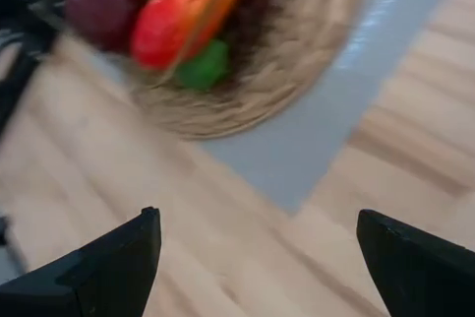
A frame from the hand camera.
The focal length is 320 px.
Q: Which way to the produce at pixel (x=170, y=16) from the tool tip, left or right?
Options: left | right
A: left
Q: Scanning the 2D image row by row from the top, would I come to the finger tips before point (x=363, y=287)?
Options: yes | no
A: yes
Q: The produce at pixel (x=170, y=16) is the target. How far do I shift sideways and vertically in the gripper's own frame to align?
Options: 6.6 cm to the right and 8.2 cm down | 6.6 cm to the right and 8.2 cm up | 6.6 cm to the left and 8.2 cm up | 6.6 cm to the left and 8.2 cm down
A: 6.6 cm to the left and 8.2 cm up
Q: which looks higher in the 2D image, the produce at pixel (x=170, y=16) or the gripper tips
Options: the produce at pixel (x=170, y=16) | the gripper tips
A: the produce at pixel (x=170, y=16)
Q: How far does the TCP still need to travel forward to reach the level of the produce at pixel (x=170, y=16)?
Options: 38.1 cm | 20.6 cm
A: 20.6 cm
